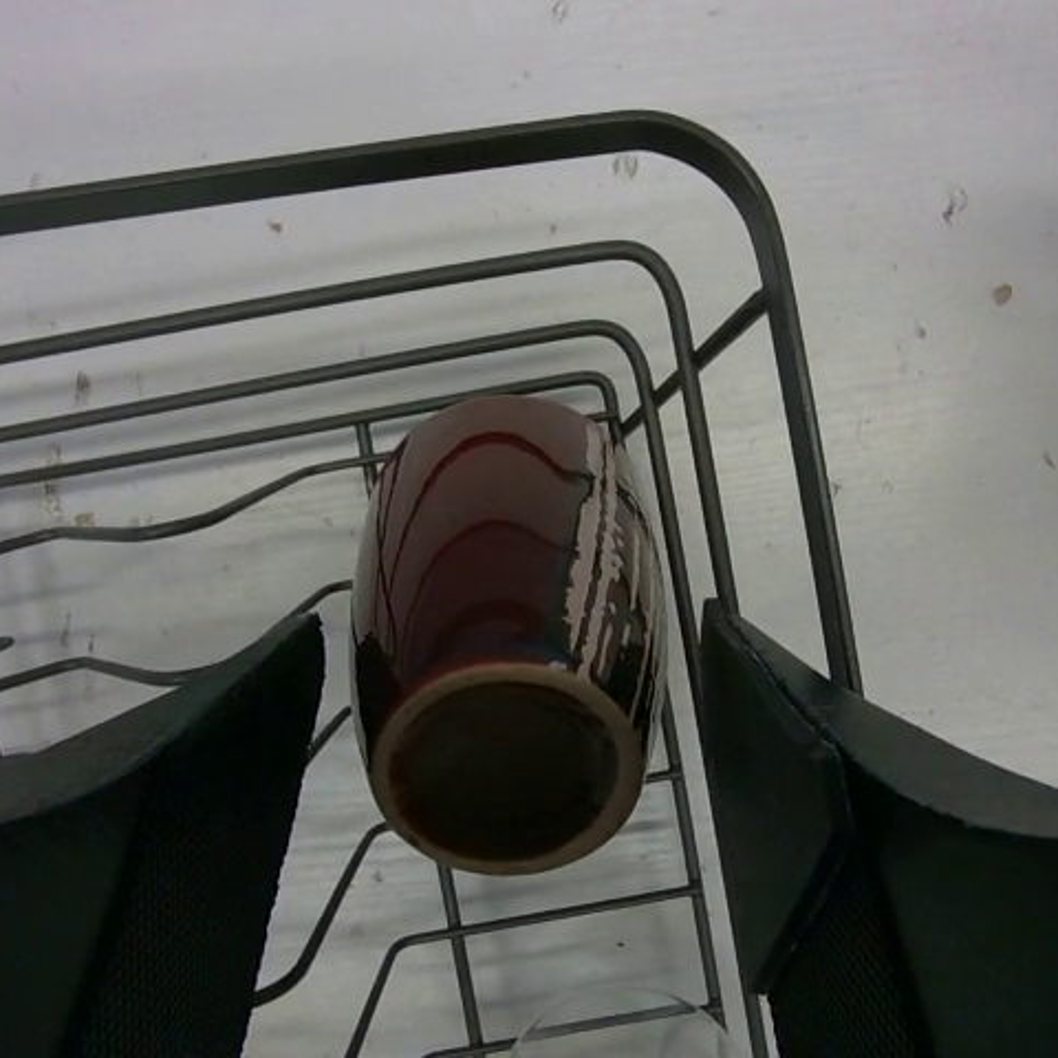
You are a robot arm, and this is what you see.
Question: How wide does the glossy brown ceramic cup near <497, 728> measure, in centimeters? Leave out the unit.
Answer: 5.1

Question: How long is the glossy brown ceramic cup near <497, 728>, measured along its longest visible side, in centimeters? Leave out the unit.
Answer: 8.4

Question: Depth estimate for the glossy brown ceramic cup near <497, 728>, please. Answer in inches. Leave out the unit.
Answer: 5.0

